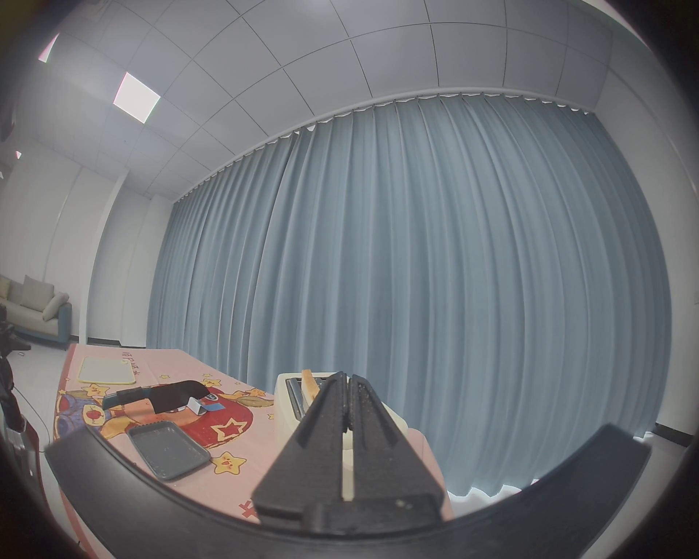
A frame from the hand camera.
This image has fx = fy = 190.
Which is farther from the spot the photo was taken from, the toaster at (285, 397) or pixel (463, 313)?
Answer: pixel (463, 313)
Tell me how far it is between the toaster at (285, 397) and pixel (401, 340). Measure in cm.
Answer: 75.9 centimetres
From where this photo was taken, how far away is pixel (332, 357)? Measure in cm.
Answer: 97.6 centimetres
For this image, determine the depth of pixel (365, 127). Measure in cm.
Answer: 132.9 centimetres
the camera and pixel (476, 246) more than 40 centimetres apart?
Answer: yes
